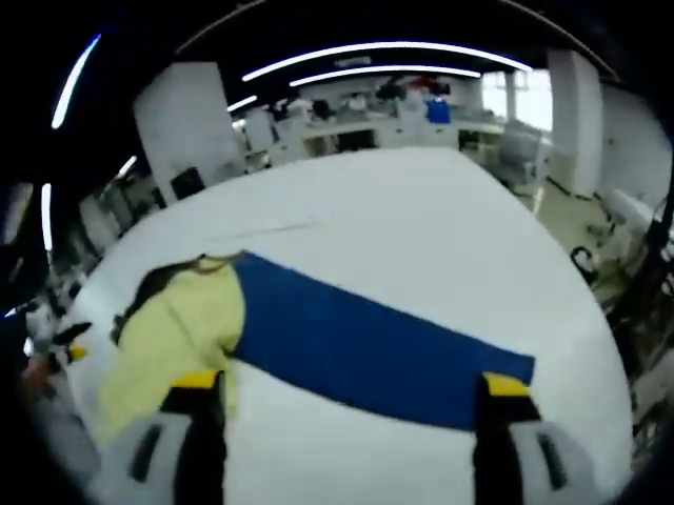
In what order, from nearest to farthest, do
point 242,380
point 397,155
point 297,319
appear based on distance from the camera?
point 242,380
point 297,319
point 397,155

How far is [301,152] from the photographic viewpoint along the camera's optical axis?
2033 millimetres

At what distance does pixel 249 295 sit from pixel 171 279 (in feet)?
0.799

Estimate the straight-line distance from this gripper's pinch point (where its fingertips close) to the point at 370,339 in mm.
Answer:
89

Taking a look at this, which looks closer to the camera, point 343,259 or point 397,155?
point 343,259

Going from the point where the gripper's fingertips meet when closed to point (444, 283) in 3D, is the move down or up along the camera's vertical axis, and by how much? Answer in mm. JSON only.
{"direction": "up", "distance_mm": 41}

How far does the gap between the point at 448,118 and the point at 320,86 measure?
4.966 m

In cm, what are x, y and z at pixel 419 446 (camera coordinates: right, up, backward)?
(5.9, -14.0, -13.0)

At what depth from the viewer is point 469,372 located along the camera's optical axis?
0.165 m

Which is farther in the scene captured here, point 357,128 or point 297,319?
point 357,128

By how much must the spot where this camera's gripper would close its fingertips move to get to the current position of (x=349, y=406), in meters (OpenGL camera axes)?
(-0.009, -0.063, -0.041)

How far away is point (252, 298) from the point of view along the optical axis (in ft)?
0.940

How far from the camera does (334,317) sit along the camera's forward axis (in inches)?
9.59

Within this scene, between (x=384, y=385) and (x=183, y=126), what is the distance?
3.170 metres

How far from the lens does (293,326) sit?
24.1cm

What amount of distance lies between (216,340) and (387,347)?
0.601ft

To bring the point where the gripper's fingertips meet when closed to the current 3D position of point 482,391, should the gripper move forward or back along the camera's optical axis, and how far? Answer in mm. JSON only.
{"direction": "back", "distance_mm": 50}

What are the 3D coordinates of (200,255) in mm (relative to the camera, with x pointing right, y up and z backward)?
(-322, 38, -414)

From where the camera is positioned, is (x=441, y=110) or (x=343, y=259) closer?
(x=343, y=259)

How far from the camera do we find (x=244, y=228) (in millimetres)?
471

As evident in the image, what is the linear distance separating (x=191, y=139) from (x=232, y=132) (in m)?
0.719

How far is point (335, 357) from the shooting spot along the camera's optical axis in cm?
20.6

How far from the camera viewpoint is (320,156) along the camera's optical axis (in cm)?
243.0

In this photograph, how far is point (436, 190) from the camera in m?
0.452

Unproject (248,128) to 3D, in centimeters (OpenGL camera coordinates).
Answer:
(-106.1, 155.4, -185.6)

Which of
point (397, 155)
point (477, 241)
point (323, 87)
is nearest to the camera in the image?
point (477, 241)

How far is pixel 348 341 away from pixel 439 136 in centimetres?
228.6
